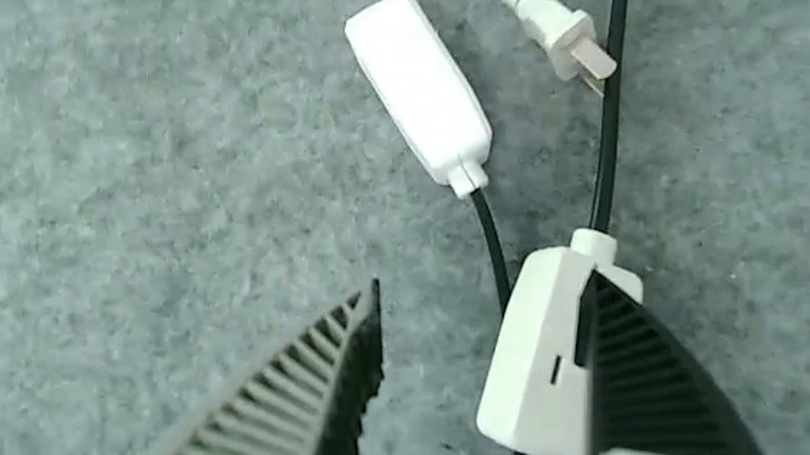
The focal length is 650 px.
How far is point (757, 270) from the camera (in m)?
0.178
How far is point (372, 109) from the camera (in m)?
0.200
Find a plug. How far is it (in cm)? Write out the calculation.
Pixel: (415, 78)
Endpoints: (372, 5), (482, 185)
Apparent size = sqrt((482 - 372)**2 + (185 - 5)**2) = 211 px
Actual size ~ 5.7 cm
Distance from the camera = focal length * actual size / apparent size = 650 * 5.7 / 211 = 17.6 cm
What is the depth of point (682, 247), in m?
0.182
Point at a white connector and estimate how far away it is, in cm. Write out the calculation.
Pixel: (562, 29)
Endpoints: (535, 42), (577, 10)
Apparent size = sqrt((577 - 535)**2 + (42 - 10)**2) = 53 px
Actual size ~ 1.6 cm
Distance from the camera = focal length * actual size / apparent size = 650 * 1.6 / 53 = 19.6 cm
